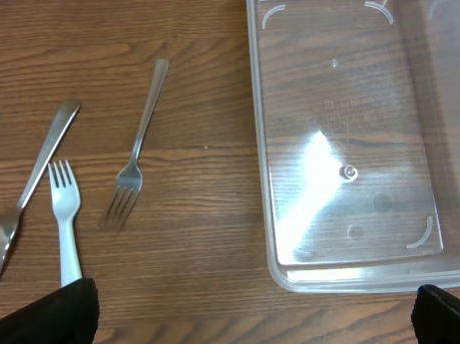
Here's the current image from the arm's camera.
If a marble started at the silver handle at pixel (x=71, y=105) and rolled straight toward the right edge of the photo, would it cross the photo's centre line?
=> yes
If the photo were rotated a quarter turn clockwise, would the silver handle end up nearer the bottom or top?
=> top
